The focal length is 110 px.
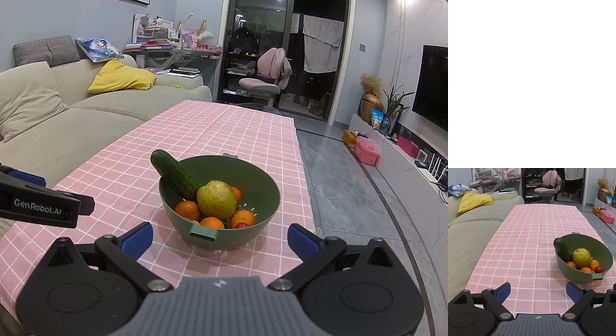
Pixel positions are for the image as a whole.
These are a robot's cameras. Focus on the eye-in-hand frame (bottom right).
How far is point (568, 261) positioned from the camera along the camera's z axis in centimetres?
32.9

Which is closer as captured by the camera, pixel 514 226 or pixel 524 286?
pixel 524 286

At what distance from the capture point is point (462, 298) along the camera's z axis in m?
0.076

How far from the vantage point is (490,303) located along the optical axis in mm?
73

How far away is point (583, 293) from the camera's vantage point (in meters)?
0.091

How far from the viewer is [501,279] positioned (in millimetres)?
334

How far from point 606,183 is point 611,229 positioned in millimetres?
1363

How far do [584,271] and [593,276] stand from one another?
0.209 feet

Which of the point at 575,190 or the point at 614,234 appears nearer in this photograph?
the point at 614,234

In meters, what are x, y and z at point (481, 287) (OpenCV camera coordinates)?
(-0.162, 0.110, 0.312)

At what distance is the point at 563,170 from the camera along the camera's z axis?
2.503 meters

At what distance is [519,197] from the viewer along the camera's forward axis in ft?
4.878

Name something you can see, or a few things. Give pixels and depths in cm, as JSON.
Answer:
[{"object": "small red tomato", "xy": [598, 269], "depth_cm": 28.4}, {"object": "pink checked tablecloth", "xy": [522, 242], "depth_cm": 49.2}, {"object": "green bowl", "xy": [609, 255], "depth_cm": 29.5}, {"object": "pink chair", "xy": [542, 190], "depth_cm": 193.0}, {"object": "beige sofa", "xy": [457, 236], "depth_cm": 58.1}, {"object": "cucumber", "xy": [562, 249], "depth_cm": 27.4}]

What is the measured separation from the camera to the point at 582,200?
254.2cm

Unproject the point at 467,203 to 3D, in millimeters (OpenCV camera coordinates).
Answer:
(-762, -574, 1021)

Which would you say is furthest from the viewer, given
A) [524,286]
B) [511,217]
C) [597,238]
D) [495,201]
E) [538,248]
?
[495,201]

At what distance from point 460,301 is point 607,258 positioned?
0.388m

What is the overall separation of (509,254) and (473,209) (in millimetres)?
942
